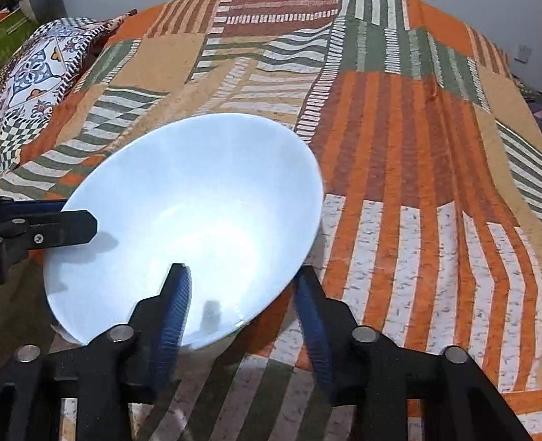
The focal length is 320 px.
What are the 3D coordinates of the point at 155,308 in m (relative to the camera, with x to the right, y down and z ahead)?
(-0.034, 0.027, 0.088)

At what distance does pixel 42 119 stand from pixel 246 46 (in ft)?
1.227

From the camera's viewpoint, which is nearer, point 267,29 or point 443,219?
point 443,219

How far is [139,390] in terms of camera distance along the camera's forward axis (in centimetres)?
6.2

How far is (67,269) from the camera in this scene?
145 millimetres

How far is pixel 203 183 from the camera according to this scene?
19.4 cm

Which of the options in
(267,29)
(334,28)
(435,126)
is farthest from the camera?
(267,29)

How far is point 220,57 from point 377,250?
1.196 ft

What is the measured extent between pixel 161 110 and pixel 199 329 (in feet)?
0.774

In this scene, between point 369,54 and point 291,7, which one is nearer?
point 369,54

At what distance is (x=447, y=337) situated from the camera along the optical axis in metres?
0.131

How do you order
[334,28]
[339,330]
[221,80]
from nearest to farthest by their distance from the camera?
[339,330] < [221,80] < [334,28]

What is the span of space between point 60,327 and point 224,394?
11.4 centimetres

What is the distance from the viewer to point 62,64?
17.72 inches

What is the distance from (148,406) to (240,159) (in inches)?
5.70

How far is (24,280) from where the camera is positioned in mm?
183

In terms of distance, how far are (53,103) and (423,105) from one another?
581 millimetres

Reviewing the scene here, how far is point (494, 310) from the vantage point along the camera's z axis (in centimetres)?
13.2

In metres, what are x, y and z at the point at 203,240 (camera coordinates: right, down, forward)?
(-0.039, 0.012, 0.183)

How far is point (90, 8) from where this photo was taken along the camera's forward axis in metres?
1.052

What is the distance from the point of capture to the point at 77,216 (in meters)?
0.152

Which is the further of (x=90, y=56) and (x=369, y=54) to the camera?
(x=90, y=56)

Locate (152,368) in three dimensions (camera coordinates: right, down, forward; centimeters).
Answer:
(-2.8, 3.7, 6.8)
